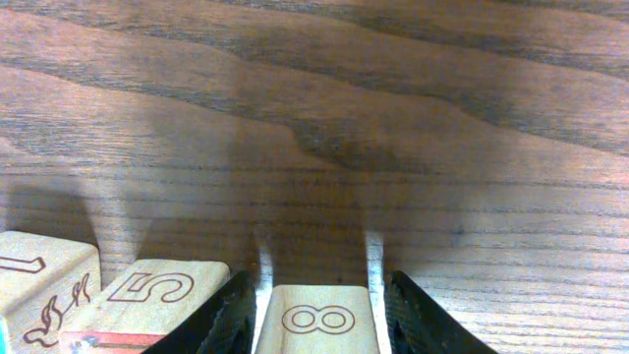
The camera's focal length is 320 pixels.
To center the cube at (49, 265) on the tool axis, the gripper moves 7.1 centimetres to the left and 1.4 centimetres up.
